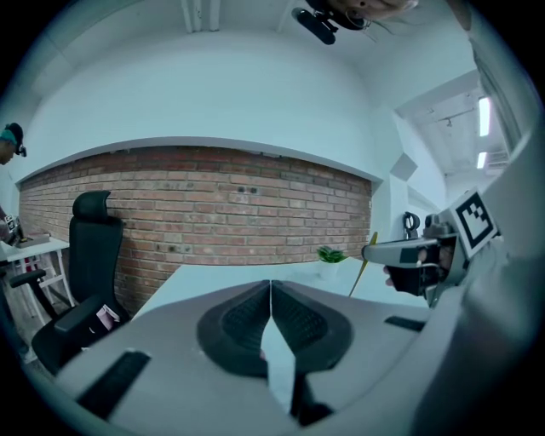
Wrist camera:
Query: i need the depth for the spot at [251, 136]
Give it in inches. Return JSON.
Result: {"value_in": 22.4}
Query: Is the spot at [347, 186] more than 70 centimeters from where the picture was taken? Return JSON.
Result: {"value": true}
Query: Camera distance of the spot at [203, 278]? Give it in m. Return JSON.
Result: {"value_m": 0.516}
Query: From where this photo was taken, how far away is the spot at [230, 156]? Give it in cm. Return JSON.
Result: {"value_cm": 67.2}
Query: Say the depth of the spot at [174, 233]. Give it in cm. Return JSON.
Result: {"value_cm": 60.2}
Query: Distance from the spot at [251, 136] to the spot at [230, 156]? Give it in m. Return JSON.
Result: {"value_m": 0.178}
